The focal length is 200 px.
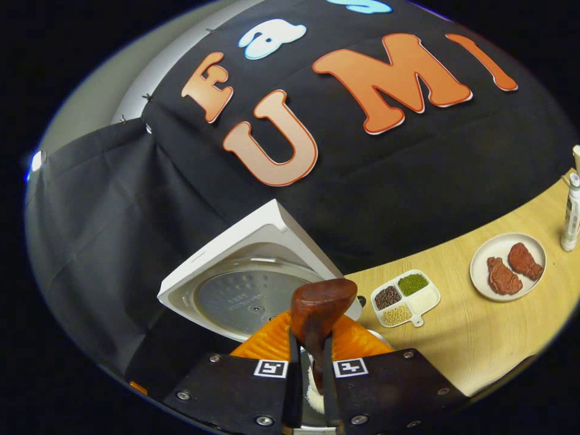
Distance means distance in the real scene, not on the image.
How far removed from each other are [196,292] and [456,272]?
0.56 metres

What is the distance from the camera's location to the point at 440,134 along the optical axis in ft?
1.18

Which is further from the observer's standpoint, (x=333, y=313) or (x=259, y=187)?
(x=259, y=187)

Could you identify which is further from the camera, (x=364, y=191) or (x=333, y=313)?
(x=364, y=191)

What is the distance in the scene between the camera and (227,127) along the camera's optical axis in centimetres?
65.1

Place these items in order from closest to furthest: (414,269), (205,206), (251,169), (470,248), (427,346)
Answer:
(427,346), (470,248), (414,269), (251,169), (205,206)

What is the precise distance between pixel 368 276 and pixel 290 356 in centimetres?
59.0

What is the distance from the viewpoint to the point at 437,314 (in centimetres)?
28.5

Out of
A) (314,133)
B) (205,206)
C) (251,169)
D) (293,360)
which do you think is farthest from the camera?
(205,206)

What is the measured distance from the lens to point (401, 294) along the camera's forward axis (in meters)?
0.40

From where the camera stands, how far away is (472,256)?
32.6 cm

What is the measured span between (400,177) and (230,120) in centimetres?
63.8

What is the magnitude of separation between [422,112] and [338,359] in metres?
0.59

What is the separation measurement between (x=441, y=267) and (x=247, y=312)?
1.622 ft

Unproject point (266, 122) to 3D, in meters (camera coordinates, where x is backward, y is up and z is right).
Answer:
(-0.577, 0.361, -0.085)

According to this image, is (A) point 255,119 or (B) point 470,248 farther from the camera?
(A) point 255,119

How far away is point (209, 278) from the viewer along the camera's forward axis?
0.20 m

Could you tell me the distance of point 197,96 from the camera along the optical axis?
612mm

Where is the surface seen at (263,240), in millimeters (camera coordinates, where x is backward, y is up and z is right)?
(-155, -21, -21)

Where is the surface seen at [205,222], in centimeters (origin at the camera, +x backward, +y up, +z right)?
(-90.1, -2.3, -42.0)

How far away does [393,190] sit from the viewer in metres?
0.53

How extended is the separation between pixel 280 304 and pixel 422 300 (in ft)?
1.19

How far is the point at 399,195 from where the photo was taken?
52.8 centimetres
